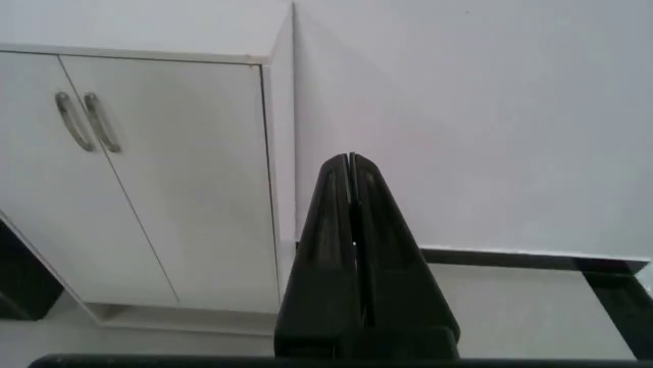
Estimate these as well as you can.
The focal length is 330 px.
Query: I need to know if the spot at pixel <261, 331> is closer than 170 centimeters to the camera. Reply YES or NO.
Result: YES
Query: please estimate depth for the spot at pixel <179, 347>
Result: I'd estimate 95.0 centimeters.
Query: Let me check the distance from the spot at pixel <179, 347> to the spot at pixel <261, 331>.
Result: Best guess: 23.4 centimeters.
